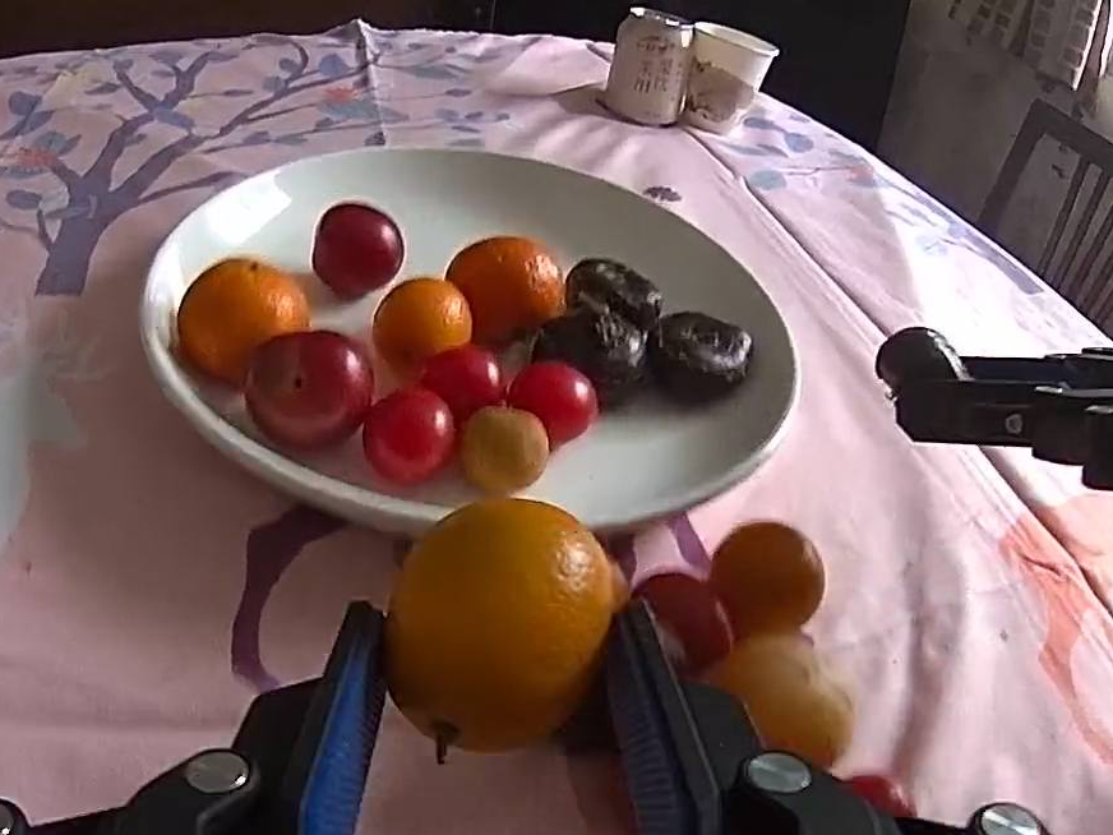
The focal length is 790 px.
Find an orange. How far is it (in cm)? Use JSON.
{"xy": [498, 619], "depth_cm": 11.9}
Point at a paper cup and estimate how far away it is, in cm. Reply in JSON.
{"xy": [729, 73], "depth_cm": 58.3}
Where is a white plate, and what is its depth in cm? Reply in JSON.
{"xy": [670, 461], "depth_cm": 27.9}
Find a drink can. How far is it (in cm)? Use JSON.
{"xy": [654, 67], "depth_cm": 57.5}
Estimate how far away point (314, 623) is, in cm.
21.5
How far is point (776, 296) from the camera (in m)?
0.409
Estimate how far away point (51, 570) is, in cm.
20.8
